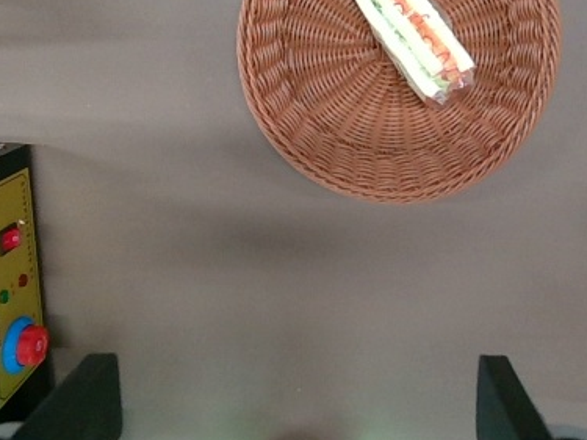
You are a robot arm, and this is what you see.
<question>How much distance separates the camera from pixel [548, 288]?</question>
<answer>25.9 in</answer>
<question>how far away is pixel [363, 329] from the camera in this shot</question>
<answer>27.7 in</answer>
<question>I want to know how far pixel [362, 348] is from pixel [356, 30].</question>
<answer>14.2 in</answer>
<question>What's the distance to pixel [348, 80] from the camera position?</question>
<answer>23.3 in</answer>
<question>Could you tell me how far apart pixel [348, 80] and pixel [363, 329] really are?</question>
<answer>11.3 in</answer>
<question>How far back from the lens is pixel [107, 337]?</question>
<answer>29.4 in</answer>
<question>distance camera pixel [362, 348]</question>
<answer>28.1 in</answer>
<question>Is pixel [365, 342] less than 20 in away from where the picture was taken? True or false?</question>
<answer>False</answer>
